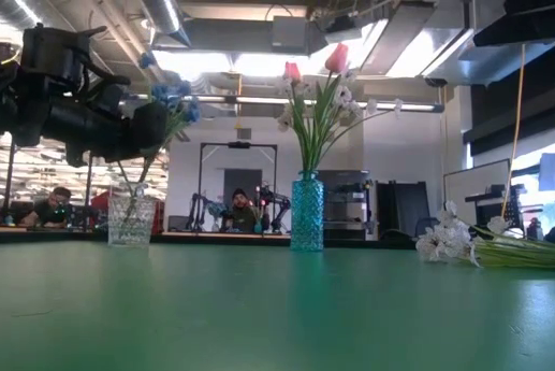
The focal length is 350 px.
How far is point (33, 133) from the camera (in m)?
0.407
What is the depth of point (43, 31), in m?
0.425
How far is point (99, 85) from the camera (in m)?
0.512
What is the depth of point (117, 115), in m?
0.506
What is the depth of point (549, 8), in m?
0.258
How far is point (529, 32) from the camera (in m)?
0.338
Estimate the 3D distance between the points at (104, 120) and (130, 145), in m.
0.055
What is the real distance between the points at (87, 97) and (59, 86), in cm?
7.1
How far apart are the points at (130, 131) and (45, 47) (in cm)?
13.8
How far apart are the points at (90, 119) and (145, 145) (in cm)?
7.5
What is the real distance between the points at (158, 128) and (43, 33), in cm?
17.0
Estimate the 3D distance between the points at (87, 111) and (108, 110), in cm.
3.6
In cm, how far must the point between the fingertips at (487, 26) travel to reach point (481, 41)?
4.0
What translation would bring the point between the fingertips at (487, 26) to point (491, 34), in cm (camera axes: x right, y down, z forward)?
2.4, -0.8, 3.4
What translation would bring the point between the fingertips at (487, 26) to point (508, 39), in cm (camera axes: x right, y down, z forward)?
4.0, -0.3, 3.2
